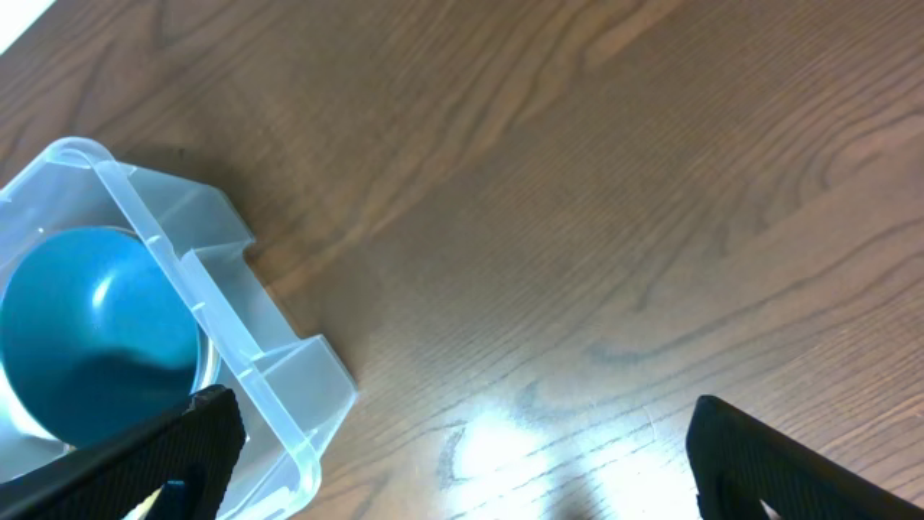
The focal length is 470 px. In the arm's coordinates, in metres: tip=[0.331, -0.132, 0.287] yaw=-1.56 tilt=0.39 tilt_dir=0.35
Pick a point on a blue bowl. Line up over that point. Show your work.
Blue bowl: pixel (97, 322)
Going straight down, the gripper lands at: (508, 280)
Gap right in the picture ~ -0.354 m
Gap up in the picture ~ -0.040 m
Picture right, in the arm's axes = (cos(yaw), sin(yaw)) = (cos(-1.56), sin(-1.56)) = (0.011, -1.000)
Picture up, in the arm's axes = (-sin(yaw), cos(yaw)) = (1.000, 0.011)
Move = gap right * picture right + gap up * picture up = -0.354 * (0.011, -1.000) + (-0.040) * (1.000, 0.011) = (-0.044, 0.354) m
New position = tip + move = (0.331, -0.132) + (-0.044, 0.354) = (0.287, 0.222) m
Distance to move = sqrt((-0.044)**2 + 0.354**2) = 0.357 m
Already lined up (within 0.02 m)? 0.357 >= 0.02, so no
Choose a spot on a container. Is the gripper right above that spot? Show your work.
Container: pixel (75, 189)
Going straight down, the gripper lands at: (508, 280)
Gap right in the picture ~ -0.295 m
Gap up in the picture ~ 0.068 m
Picture right, in the arm's axes = (cos(yaw), sin(yaw)) = (cos(-1.56), sin(-1.56)) = (0.011, -1.000)
Picture up, in the arm's axes = (-sin(yaw), cos(yaw)) = (1.000, 0.011)
Move = gap right * picture right + gap up * picture up = -0.295 * (0.011, -1.000) + 0.068 * (1.000, 0.011) = (0.065, 0.296) m
New position = tip + move = (0.331, -0.132) + (0.065, 0.296) = (0.396, 0.164) m
Distance to move = sqrt(0.065**2 + 0.296**2) = 0.303 m
Lined up (within 0.02 m)? 0.303 >= 0.02, so no
